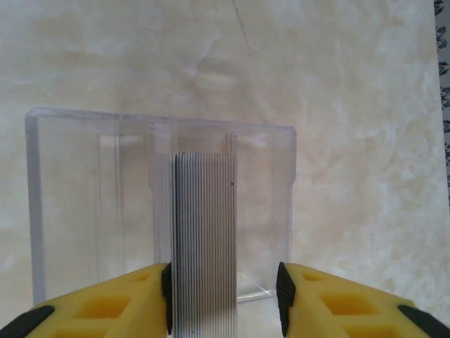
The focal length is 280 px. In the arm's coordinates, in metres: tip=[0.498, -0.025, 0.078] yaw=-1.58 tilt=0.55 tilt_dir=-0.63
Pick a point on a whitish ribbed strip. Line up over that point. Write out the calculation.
Whitish ribbed strip: at (204, 221)
Spot straight below the gripper: (226, 276)
Offset right in the image ≈ -0.009 m
Offset up in the image ≈ 0.020 m
Image right, in the arm's axes = (cos(yaw), sin(yaw)) = (cos(-1.58), sin(-1.58)) = (-0.009, -1.000)
Image up, in the arm's axes = (-sin(yaw), cos(yaw)) = (1.000, -0.009)
Move = offset right × image right + offset up × image up = -0.009 × (-0.009, -1.000) + 0.020 × (1.000, -0.009) = (0.020, 0.009) m
New position = tip + move = (0.498, -0.025) + (0.020, 0.009) = (0.518, -0.016) m
Distance to move = √(0.020² + 0.009²) = 0.022 m
Already lined up (within 0.02 m)? 0.022 ≥ 0.02, so no
